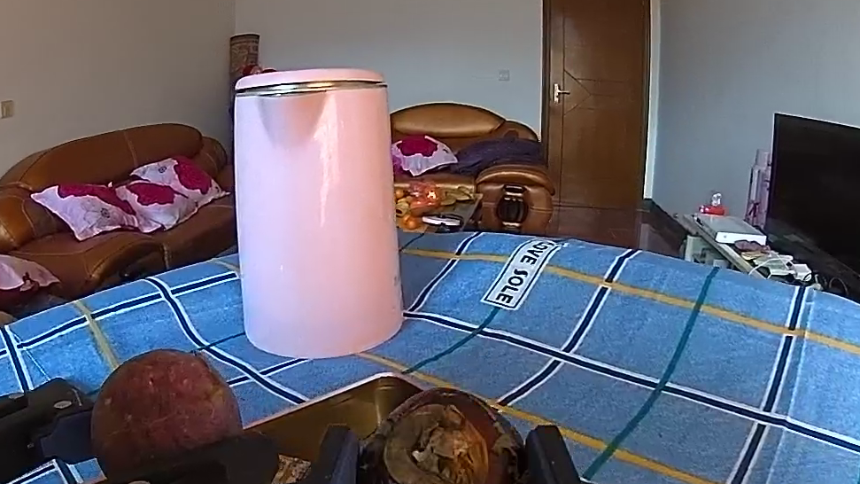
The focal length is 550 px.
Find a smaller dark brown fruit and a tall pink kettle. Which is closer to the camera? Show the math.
Smaller dark brown fruit: pixel (163, 402), depth ~ 13.7 cm
Tall pink kettle: pixel (321, 275), depth ~ 39.6 cm
Compare the depths: 13.7 < 39.6
Answer: smaller dark brown fruit
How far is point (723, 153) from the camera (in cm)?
271.1
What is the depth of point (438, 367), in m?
0.394
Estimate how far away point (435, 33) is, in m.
3.927
